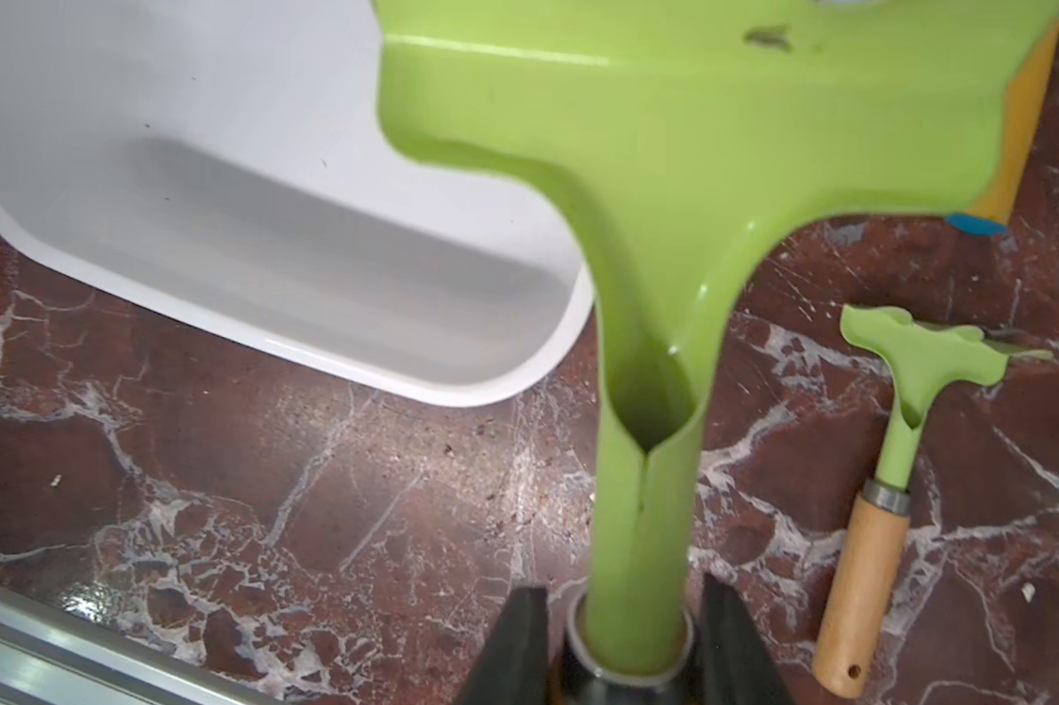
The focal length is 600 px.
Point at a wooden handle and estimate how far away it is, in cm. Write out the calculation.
Location: (859, 595)
Edge pixels: (832, 692), (884, 509)
Size in pixels = sqrt((884 - 832)^2 + (692 - 509)^2) = 190 px
Real size ≈ 7.8 cm
Depth = focal length * real size / size in pixels = 600 * 7.8 / 190 = 24.6 cm
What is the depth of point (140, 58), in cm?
27.4
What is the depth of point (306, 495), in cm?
29.8
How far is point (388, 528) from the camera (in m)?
0.297
